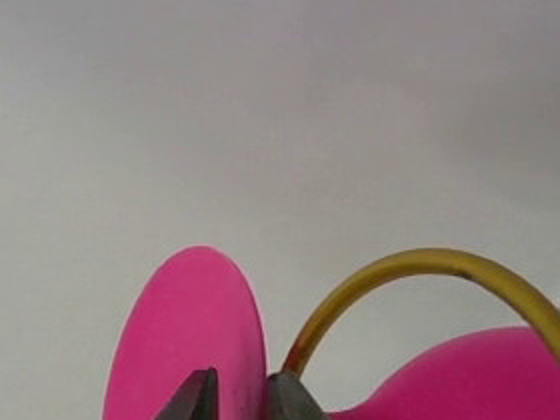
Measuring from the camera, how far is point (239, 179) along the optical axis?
35.0 centimetres

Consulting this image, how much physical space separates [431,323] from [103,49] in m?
0.291

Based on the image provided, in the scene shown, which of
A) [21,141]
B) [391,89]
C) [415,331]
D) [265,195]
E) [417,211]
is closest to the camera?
[21,141]

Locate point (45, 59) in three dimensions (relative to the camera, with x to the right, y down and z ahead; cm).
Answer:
(-8.3, -5.3, 28.0)

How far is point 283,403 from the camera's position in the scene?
4.70 inches

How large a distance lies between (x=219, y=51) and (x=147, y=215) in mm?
93

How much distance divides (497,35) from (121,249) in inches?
7.46

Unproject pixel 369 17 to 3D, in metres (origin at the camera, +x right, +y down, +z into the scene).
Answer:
(0.033, -0.071, 0.299)

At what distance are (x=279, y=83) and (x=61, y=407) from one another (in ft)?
0.889

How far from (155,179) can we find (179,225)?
35 mm

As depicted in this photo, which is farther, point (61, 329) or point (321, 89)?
point (61, 329)

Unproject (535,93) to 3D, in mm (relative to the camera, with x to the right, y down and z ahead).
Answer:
(111, -50, 351)

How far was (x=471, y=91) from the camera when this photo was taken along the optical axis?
34.1 centimetres

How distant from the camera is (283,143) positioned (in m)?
0.340

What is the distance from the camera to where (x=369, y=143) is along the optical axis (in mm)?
352

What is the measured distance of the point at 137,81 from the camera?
29.7 cm

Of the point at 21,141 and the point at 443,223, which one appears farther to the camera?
the point at 443,223

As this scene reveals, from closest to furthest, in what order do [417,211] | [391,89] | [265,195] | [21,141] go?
[21,141]
[391,89]
[265,195]
[417,211]

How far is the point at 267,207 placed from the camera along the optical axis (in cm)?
36.9

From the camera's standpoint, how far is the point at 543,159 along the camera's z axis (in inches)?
15.25

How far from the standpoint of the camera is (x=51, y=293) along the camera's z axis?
15.10 inches

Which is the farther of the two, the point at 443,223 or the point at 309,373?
the point at 309,373

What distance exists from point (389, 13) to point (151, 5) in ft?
0.290
